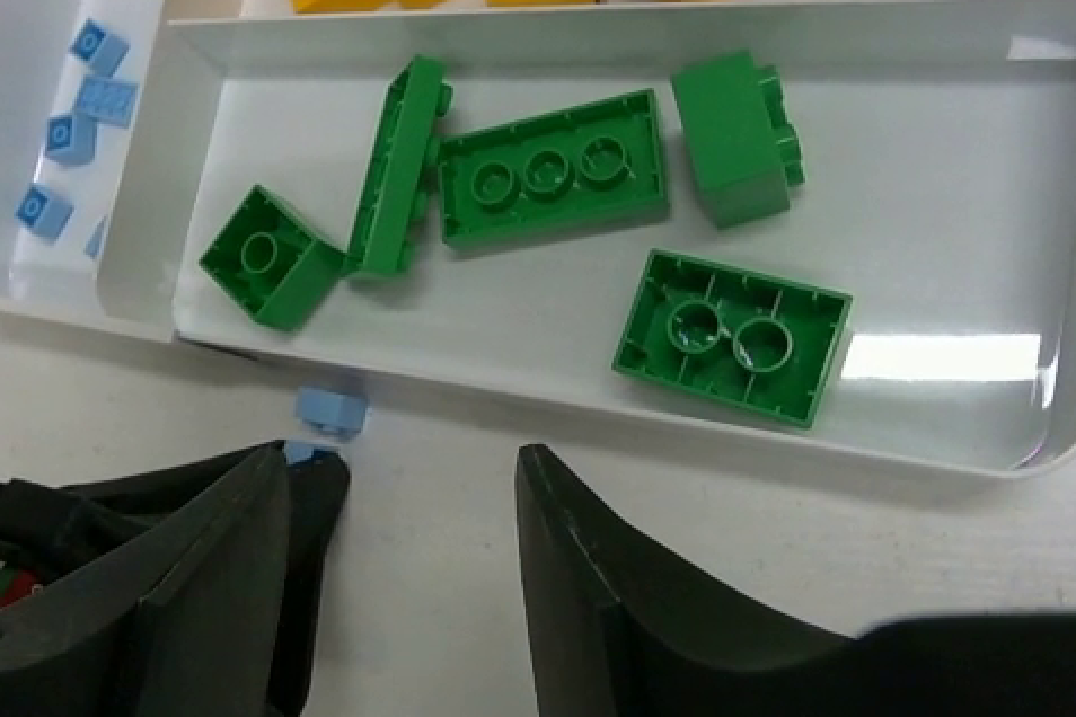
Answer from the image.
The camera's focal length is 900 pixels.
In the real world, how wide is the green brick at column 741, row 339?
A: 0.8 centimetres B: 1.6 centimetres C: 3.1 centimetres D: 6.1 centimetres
C
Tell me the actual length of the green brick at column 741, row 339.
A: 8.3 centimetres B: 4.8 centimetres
B
